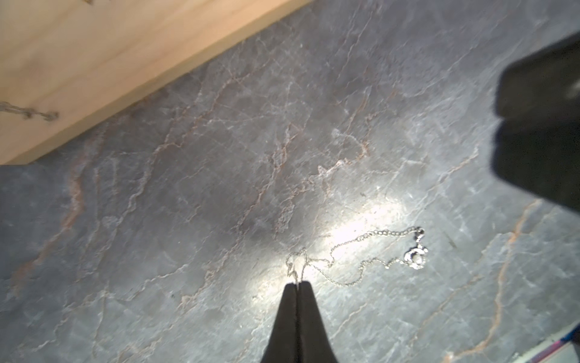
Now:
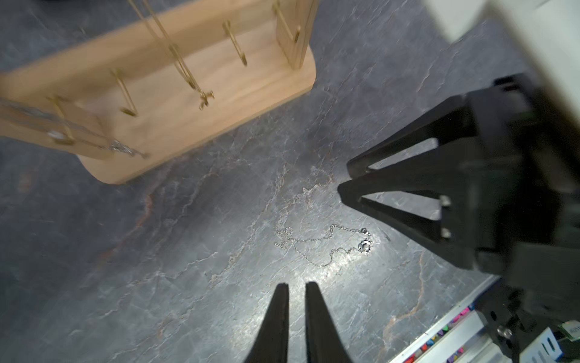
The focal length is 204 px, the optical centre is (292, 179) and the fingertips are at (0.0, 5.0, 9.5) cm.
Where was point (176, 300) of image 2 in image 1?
[134, 330]
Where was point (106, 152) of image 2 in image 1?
out of view
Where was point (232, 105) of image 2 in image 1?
[191, 16]
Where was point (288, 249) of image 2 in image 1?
[294, 260]
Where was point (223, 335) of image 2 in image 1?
out of view
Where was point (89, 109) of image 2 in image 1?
out of view
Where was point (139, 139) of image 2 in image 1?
[32, 88]
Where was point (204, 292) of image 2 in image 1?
[173, 319]
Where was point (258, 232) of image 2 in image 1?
[248, 236]
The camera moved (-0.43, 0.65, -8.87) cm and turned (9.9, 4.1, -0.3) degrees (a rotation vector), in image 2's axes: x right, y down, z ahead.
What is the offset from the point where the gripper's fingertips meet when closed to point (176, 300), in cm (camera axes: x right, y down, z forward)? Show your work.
Match in image 1: (134, 330)
Lens distortion: small
With the camera's turn undone = (134, 330) rotated by (-9.9, -4.1, 0.3) degrees = (77, 406)
Shift in y = 406 - 300 = 106 px
Pixels from centre = 406 - 179 = 227 px
Depth = (focal length * move down - pixels from centre * move ahead) / shift = (204 * 0.65 - 227 * (-8.87)) / 106 = (132.6 - (-2013.49)) / 106 = 2146.09 / 106 = 20.2 cm
Right of the camera ~ -11.5 cm
Down from the camera ~ 11.3 cm
Offset = (right, down, depth) - fingertips = (-11.5, 11.3, 20.2) - (0.0, 5.0, 9.5) = (-11.5, 6.3, 10.7) cm
Would closing now pinch that exact spot? no
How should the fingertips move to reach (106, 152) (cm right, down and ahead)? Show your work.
Match in image 1: out of view, so can't triangulate
Depth by eye ~ 19.1 cm
Right of the camera ~ -17.5 cm
Down from the camera ~ -2.3 cm
Offset = (right, down, depth) - fingertips = (-17.5, -2.3, 19.1) - (0.0, 5.0, 9.5) = (-17.5, -7.3, 9.6) cm
Would closing now pinch that exact spot? no
